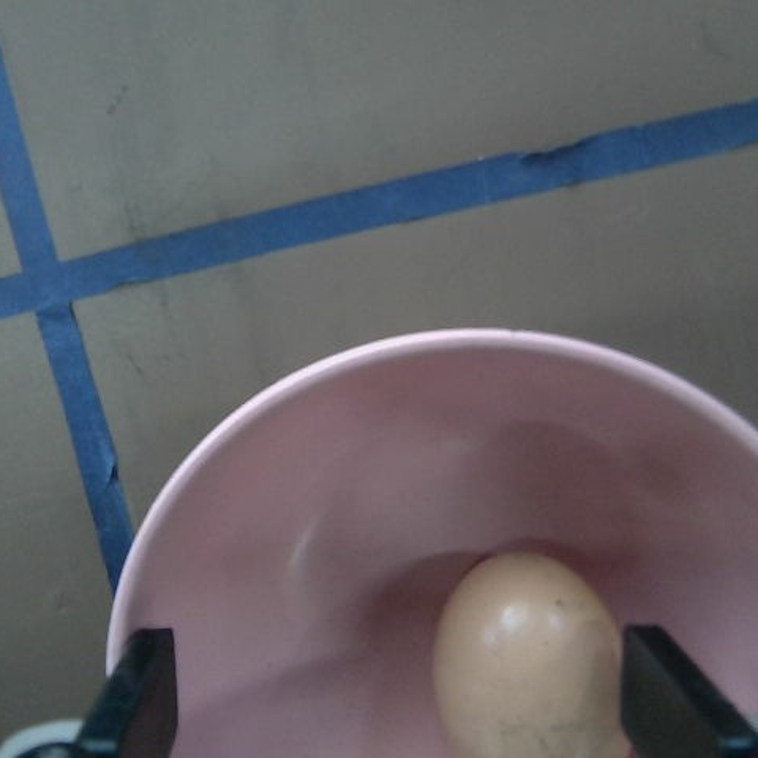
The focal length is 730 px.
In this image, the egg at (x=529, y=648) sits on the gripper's right.
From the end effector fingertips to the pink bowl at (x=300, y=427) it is 2.1 inches.
